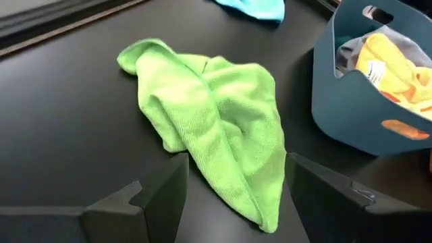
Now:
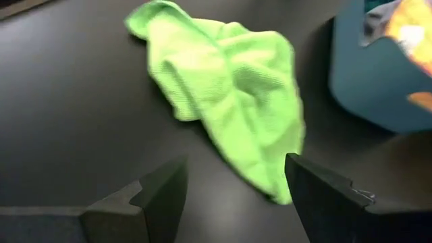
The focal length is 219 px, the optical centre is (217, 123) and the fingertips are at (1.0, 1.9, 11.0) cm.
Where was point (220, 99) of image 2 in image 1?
[204, 130]
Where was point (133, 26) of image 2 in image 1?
[124, 63]
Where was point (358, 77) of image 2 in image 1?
[335, 106]
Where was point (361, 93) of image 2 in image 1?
[339, 120]
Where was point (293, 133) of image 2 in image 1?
[277, 161]
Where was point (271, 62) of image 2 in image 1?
[252, 93]
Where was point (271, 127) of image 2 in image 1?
[255, 156]
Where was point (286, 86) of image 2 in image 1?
[268, 116]
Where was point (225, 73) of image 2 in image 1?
[209, 105]
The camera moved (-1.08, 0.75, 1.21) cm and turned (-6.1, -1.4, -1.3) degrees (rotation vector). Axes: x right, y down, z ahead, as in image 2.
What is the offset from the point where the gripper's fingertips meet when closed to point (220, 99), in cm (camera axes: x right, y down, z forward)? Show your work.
Same point in image 1: (204, 130)
Lens distortion: small, but the parallax is too slight for a reliable depth
Estimated depth ≈ 24.0 cm
Right of the camera = (x - centre x) × depth / focal length = (220 - 217) × 24.0 / 219 = 0.3 cm
Down from the camera = (y - centre y) × depth / focal length = (99 - 123) × 24.0 / 219 = -2.6 cm
Offset = (right, down, depth) - fingertips = (0.3, -2.6, 24.0) - (1.0, 1.9, 11.0) = (-0.7, -4.5, 13.0) cm
Between the fingers? no
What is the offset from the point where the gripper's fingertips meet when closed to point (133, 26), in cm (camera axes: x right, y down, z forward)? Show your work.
Same point in image 1: (124, 63)
Lens distortion: small
With the camera's turn undone = (124, 63) rotated by (6.1, 1.4, 1.3) degrees = (129, 36)
Shift in y = 36 - 26 = 10 px
Pixels from centre = 36 - 123 = -87 px
Depth = (focal length × move down - pixels from centre × move ahead) / shift = (219 × 0.75 - (-87) × 1.21) / 10 = (164.25 - (-105.27)) / 10 = 269.52 / 10 = 27.0 cm
Right of the camera = (x - centre x) × depth / focal length = (133 - 217) × 27.0 / 219 = -10.4 cm
Down from the camera = (y - centre y) × depth / focal length = (26 - 123) × 27.0 / 219 = -12.0 cm
Offset = (right, down, depth) - fingertips = (-10.4, -12.0, 27.0) - (1.0, 1.9, 11.0) = (-11.4, -13.9, 16.0) cm
Between the fingers? no
